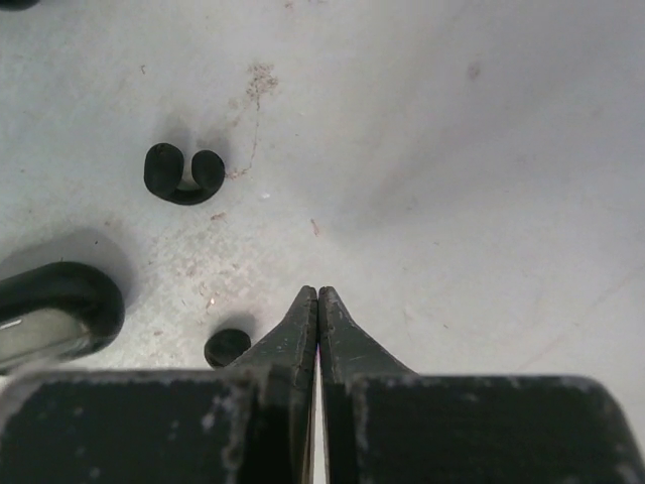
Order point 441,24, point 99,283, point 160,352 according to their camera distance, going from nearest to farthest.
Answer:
point 441,24
point 99,283
point 160,352

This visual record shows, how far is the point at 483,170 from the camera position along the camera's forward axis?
0.523ft

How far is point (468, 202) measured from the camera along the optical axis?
0.540 feet

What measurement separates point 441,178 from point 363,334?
0.082 metres

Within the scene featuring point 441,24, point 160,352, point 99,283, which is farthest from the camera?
point 160,352

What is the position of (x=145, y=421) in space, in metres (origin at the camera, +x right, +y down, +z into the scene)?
(-0.013, 0.013, 0.032)

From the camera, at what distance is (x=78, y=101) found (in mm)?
145

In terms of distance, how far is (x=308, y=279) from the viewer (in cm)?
17.7

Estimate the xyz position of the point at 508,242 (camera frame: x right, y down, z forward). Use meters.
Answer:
(0.074, 0.000, 0.172)

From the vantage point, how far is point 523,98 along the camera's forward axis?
0.487ft

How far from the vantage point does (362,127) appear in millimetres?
151

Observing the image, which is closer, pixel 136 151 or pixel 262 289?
pixel 136 151

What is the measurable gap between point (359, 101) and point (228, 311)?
0.327 ft

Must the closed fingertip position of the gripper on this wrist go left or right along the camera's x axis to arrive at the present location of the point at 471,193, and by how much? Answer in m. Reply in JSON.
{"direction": "right", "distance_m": 0.058}

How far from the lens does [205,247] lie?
17.0 centimetres

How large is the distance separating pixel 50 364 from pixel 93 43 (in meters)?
0.122

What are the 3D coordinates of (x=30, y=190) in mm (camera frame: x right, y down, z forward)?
(-107, -19, 158)

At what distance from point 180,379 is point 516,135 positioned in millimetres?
152

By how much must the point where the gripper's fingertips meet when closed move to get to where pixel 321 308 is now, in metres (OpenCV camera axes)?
(0.002, 0.000, -0.029)

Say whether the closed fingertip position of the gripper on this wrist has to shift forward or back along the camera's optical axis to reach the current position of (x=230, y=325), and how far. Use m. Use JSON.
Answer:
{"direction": "forward", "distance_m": 0.037}

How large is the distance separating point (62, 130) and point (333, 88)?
0.310 ft

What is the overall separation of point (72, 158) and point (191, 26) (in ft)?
0.209

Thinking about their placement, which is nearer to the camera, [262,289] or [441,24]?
[441,24]

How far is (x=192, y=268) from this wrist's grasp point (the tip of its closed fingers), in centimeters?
5.6

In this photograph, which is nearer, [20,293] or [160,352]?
[20,293]

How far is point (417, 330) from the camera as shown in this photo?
19.0 centimetres

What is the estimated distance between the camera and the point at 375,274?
177 mm
